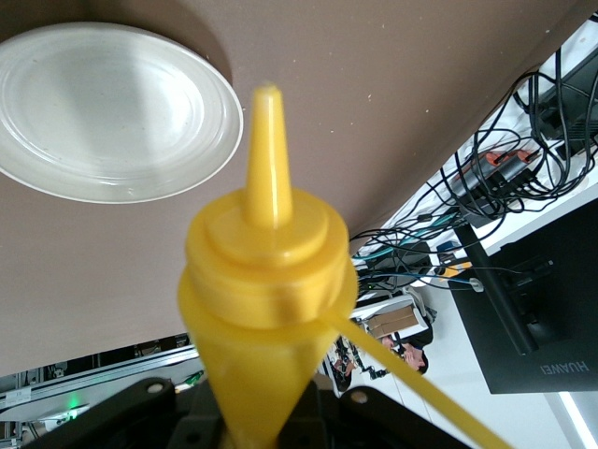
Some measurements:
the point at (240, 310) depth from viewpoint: 8.3 centimeters
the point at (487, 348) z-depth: 88.2 centimeters
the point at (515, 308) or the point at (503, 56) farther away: the point at (515, 308)
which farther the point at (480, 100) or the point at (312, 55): the point at (480, 100)
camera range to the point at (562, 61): 45.5 centimeters
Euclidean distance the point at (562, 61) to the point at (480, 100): 11.2 centimeters
